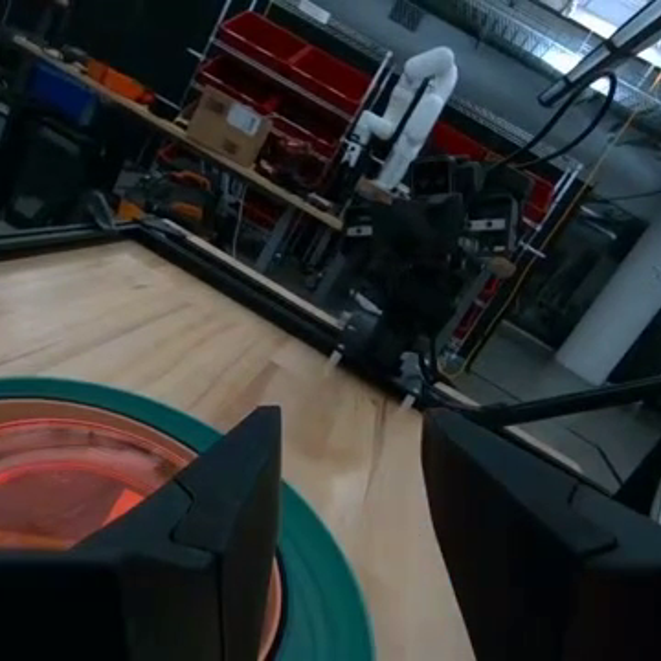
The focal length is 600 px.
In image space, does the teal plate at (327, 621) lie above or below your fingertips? Below.
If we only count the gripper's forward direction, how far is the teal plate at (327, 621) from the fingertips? About 0.138 meters.
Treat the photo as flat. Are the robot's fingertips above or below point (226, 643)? Above.
